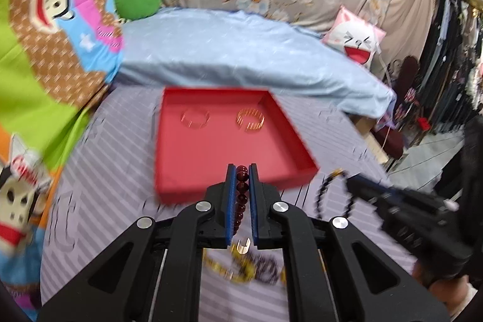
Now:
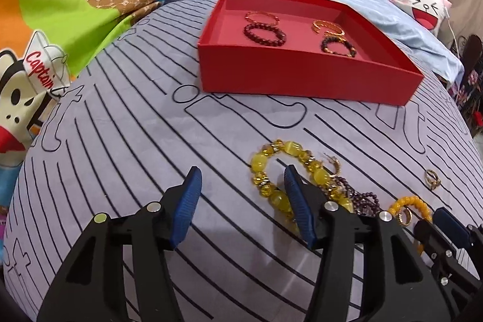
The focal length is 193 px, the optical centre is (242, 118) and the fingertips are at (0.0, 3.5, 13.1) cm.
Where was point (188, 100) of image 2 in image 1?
[153, 214]
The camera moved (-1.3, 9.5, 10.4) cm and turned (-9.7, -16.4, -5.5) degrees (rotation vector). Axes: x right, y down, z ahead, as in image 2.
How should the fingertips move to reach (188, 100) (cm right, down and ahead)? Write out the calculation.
Same point in image 1: (153, 214)
Lens distortion: too large to triangulate
Depth: about 16.7 cm
Right of the camera = (x - centre x) * depth / focal length = (188 - 242) * 16.7 / 193 = -4.7 cm
Down from the camera = (y - centre y) * depth / focal length = (100 - 118) * 16.7 / 193 = -1.6 cm
From the fingertips = (right, down, depth) - fingertips = (-4.7, -1.6, 16.7) - (0.0, 3.5, 13.1) = (-4.7, -5.1, 3.6) cm
Between the fingers? no
